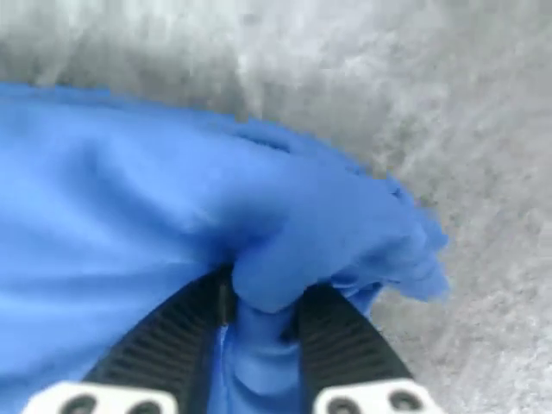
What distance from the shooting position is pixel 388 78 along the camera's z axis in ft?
0.348

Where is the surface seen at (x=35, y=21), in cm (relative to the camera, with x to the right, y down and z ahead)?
(-6.4, -4.7, 9.9)

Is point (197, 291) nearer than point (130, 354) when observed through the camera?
No

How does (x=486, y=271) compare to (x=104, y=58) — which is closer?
(x=104, y=58)

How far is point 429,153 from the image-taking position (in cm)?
11.4

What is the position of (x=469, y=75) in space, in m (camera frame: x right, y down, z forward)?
(0.050, -0.036, 0.106)

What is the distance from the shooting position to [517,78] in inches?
4.20

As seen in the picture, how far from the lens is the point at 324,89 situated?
0.107 meters

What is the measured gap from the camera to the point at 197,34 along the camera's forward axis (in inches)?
3.98

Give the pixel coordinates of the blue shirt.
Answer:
[129,207]

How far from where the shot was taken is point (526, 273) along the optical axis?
5.20 inches

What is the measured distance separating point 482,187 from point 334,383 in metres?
0.076

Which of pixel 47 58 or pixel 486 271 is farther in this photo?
pixel 486 271

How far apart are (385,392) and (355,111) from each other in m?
0.071

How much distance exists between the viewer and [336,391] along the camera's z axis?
0.075 m

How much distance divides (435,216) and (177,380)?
0.287 ft

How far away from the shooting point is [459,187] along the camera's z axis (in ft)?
0.390

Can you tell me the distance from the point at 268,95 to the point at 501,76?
2.51 inches
